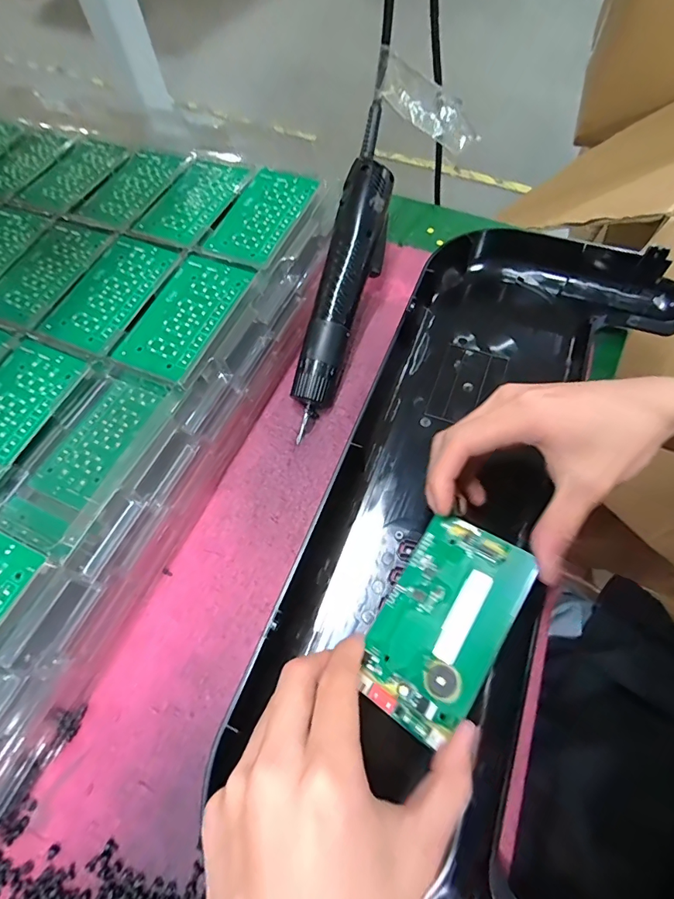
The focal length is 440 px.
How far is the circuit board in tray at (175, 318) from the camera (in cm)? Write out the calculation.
Opposite edges: (227, 263), (145, 371)
Physical size ≈ 9.8 cm
Size in pixels = √((227 - 145)² + (371 - 263)²) = 136 px
Depth = focal length × physical size / size in pixels = 440 × 9.8 / 136 = 31.7 cm
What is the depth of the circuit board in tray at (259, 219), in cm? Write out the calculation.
Opposite edges: (295, 174), (230, 260)
Physical size ≈ 9.0 cm
Size in pixels = √((295 - 230)² + (260 - 174)²) = 108 px
Depth = focal length × physical size / size in pixels = 440 × 9.0 / 108 = 36.7 cm
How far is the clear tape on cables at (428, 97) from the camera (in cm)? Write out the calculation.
Opposite edges: (384, 69), (479, 139)
Physical size ≈ 9.2 cm
Size in pixels = √((479 - 384)² + (139 - 69)²) = 118 px
Depth = focal length × physical size / size in pixels = 440 × 9.2 / 118 = 34.3 cm
